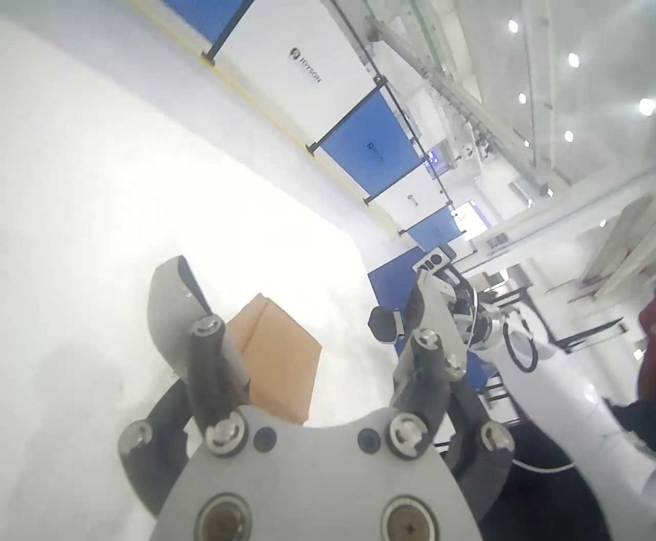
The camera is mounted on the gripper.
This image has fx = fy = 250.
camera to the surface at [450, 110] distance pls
16.5 feet

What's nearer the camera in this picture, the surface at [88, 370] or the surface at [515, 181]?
the surface at [88, 370]

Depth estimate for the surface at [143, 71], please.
4.8 feet

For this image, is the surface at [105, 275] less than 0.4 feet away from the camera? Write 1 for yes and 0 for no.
0

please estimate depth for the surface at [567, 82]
12.3 feet

